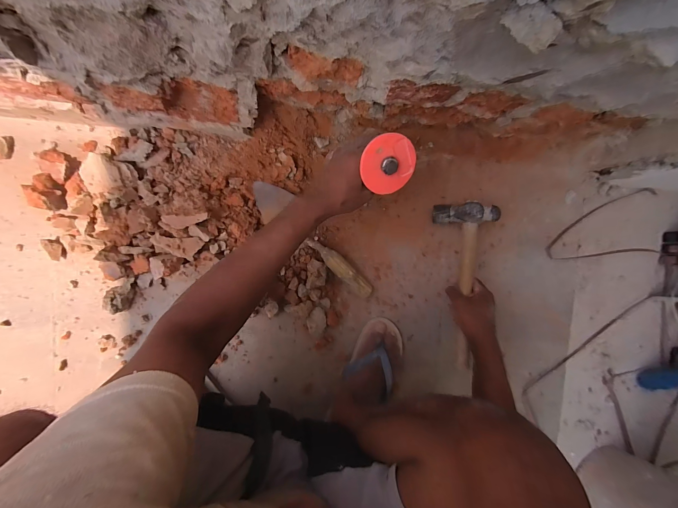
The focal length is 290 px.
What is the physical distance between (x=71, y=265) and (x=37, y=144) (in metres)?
0.224

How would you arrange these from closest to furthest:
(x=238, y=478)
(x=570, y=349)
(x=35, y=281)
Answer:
(x=238, y=478) → (x=35, y=281) → (x=570, y=349)

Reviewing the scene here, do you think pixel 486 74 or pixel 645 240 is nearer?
pixel 486 74

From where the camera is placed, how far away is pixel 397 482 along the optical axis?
0.850ft

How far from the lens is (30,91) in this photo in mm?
433

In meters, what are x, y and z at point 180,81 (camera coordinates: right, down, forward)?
(-0.247, -0.269, 0.458)

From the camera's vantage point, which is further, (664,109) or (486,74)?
(664,109)

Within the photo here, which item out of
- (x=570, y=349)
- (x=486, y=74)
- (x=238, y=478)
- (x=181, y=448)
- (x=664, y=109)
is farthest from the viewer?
(x=570, y=349)

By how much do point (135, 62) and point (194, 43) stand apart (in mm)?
89

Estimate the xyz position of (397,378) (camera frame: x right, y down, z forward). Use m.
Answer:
(0.122, 0.258, 0.608)

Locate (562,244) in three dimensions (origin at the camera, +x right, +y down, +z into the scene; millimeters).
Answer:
(489, -20, 644)

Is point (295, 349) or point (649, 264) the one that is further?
point (649, 264)

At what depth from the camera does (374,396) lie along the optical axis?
57.4 cm

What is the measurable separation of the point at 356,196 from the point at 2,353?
0.732m

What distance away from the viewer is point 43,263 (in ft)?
1.819

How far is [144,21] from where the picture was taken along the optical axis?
0.335m

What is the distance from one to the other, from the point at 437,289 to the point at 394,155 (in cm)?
34.3

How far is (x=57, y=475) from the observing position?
157 millimetres

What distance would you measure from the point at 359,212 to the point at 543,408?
613mm

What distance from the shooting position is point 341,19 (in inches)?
11.78

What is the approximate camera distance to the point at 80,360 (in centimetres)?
57.2

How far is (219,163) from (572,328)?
83.9cm

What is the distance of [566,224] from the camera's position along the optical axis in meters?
0.642
